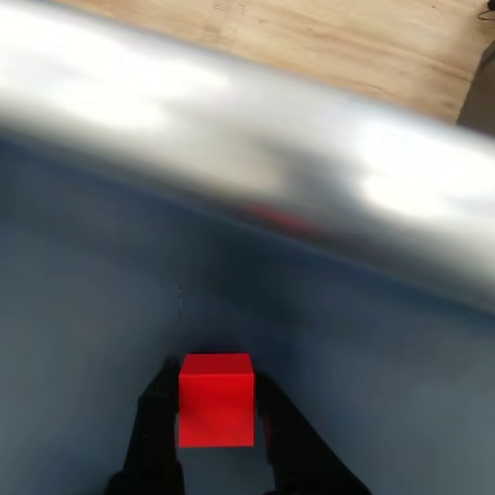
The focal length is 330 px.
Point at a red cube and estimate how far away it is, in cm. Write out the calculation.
Pixel: (216, 397)
Opposite edges: (216, 353), (216, 447)
Apparent size = 447 − 353 = 94 px
True size ≈ 3.7 cm
Depth = focal length × true size / apparent size = 330 × 3.7 / 94 = 13.0 cm
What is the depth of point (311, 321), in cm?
14.1
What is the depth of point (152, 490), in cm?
8.4
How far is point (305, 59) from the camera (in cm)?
78.2
